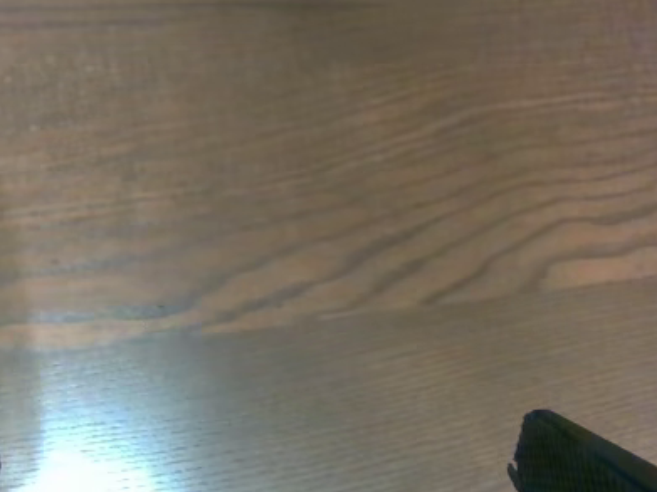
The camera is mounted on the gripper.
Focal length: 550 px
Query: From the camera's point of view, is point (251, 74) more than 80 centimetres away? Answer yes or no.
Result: No.
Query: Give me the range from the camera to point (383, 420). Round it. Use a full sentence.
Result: The distance between the lens and point (383, 420) is 35 centimetres.
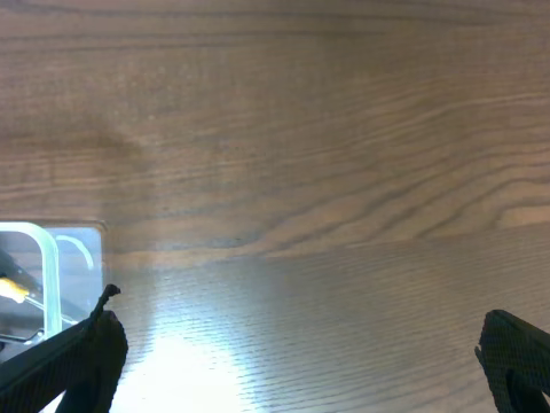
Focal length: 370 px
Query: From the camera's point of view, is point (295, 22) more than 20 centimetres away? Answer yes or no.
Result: Yes.
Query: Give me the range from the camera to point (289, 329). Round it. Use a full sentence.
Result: The distance between the lens and point (289, 329) is 34 centimetres.
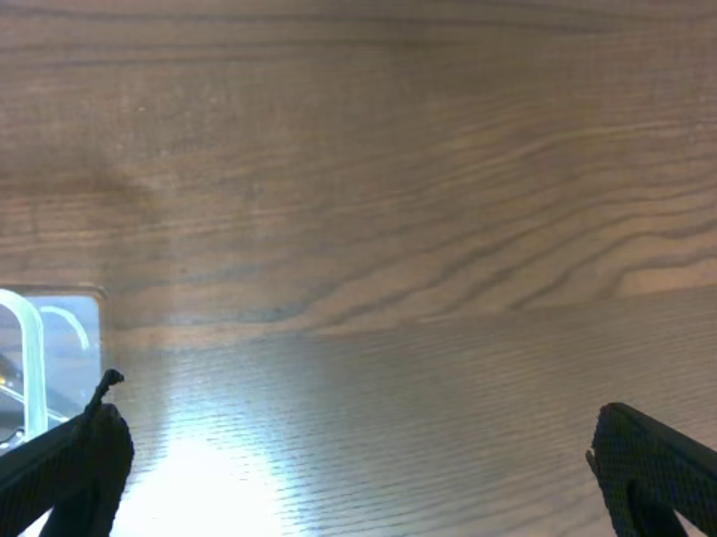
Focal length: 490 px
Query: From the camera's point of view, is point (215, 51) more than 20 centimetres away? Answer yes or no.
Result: Yes.
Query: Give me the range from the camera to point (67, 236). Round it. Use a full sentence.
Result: The distance between the lens and point (67, 236) is 32 centimetres.
